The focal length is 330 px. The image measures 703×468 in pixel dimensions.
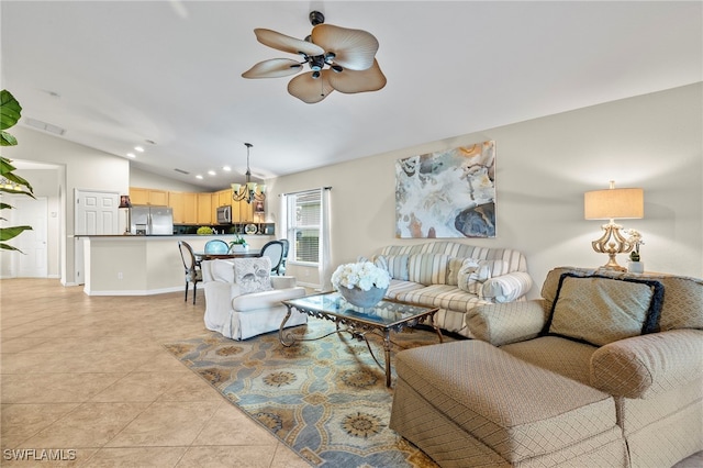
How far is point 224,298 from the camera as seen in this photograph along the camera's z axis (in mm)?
3396

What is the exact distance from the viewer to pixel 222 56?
10.4 ft

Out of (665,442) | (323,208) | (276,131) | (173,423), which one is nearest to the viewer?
(665,442)

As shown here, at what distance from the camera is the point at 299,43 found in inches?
71.5

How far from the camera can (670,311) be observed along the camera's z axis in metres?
1.59

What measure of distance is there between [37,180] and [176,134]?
563 centimetres

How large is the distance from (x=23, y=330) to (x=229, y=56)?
377 centimetres

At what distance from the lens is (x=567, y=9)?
2.15m

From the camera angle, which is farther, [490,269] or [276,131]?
[276,131]

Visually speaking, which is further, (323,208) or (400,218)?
(323,208)

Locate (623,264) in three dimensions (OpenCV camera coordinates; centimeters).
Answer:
(250, 28, 300)

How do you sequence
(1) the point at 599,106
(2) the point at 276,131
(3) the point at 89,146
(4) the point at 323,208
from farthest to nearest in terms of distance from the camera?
(3) the point at 89,146, (4) the point at 323,208, (2) the point at 276,131, (1) the point at 599,106

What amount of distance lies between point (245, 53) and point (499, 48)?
2244mm

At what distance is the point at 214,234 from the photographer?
6918 mm

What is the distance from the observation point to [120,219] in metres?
7.36

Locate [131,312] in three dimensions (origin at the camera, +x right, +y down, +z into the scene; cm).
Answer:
(-301, 107, 445)

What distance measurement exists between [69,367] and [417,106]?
157 inches

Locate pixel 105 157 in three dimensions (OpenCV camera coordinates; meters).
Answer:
(-5.43, -1.69, 7.21)

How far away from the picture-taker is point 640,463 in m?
1.31

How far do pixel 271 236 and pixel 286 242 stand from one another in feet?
7.57

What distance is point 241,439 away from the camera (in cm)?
169

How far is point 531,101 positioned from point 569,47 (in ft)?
2.44

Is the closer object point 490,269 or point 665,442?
point 665,442
